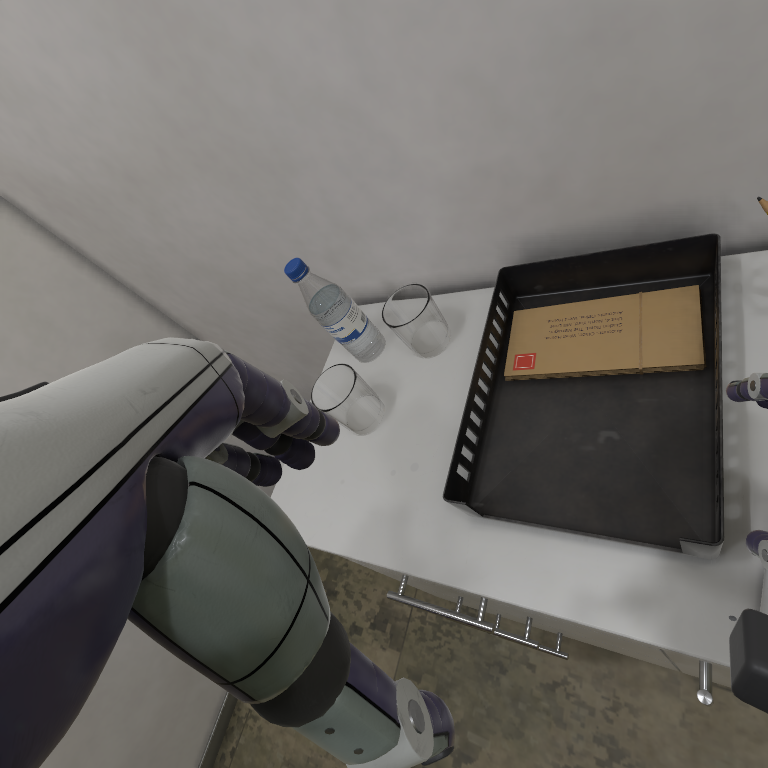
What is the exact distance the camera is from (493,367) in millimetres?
622

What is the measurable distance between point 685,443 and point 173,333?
47.65 inches

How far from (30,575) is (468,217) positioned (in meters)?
0.659

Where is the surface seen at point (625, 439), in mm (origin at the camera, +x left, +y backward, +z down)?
(-266, -501, 61)

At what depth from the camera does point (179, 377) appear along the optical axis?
9.7 cm

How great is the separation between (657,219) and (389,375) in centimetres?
42.1

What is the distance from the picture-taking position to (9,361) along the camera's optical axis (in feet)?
3.174

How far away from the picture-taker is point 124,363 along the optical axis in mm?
94

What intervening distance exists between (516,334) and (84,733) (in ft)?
4.403

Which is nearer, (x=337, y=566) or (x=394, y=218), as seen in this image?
(x=394, y=218)

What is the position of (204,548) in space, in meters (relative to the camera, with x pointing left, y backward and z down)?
(0.029, -0.074, 0.027)

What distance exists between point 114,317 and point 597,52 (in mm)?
1135

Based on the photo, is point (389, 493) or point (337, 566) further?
point (337, 566)

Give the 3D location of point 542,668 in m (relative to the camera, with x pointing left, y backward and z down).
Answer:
(-0.366, -1.051, 0.656)

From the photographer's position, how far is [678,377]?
0.506m

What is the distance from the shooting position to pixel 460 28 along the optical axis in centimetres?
43.9

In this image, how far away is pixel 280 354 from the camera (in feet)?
4.090

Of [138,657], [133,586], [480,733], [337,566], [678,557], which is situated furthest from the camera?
[337,566]

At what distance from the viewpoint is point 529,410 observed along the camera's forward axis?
0.580 metres

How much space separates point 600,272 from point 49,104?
2.756ft

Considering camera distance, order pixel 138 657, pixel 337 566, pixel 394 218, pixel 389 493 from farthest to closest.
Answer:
pixel 337 566
pixel 138 657
pixel 394 218
pixel 389 493

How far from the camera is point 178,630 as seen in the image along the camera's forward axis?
0.244 ft

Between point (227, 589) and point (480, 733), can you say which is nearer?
point (227, 589)
